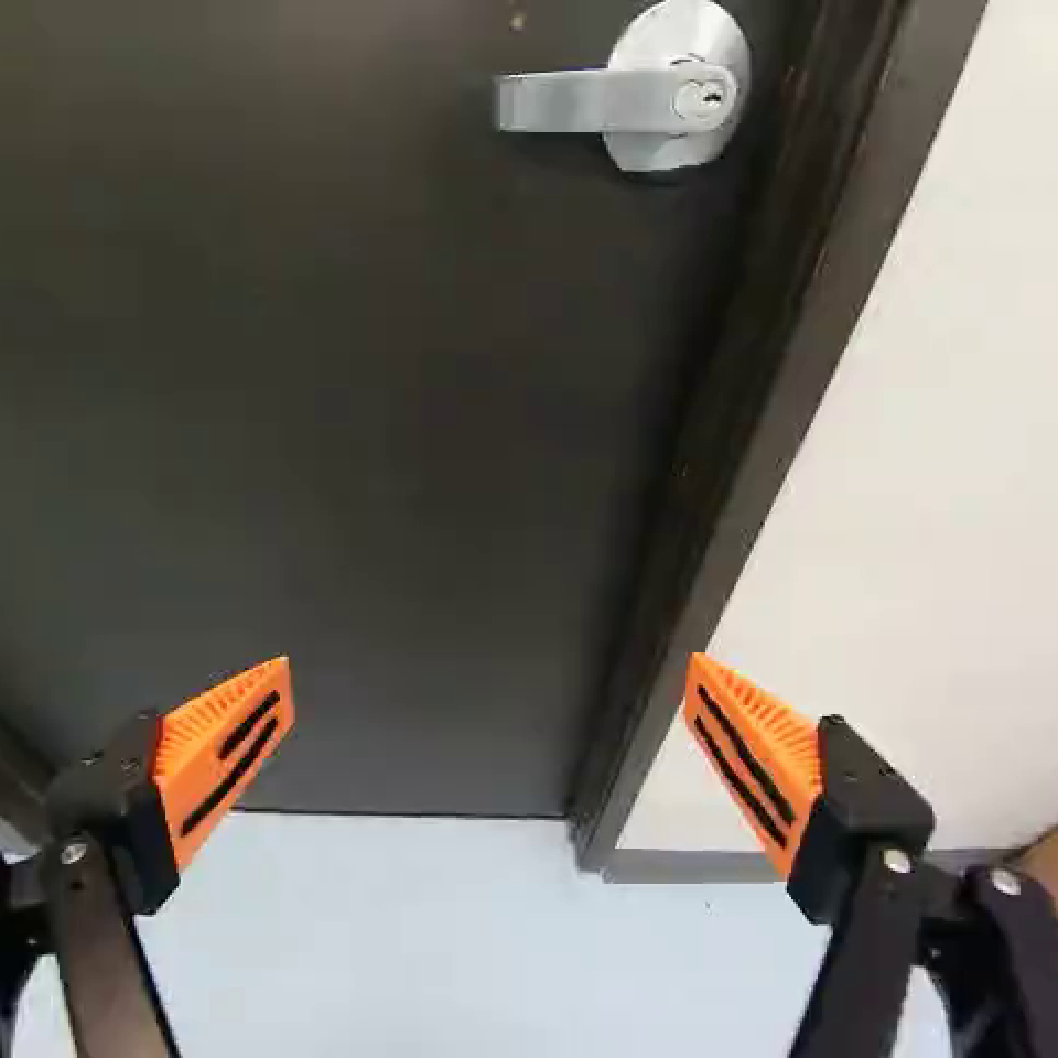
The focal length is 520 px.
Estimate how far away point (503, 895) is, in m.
0.848
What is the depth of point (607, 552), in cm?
52.4
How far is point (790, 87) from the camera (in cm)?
28.6
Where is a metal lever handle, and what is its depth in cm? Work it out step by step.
Position in the image: (688, 98)
Opposite edges: (496, 113), (737, 93)
Size in the image = √((737 − 496)² + (113 − 93)²) = 242 px
Actual size ≈ 12.9 cm
Distance = focal length × actual size / size in the image = 520 × 12.9 / 242 = 27.7 cm
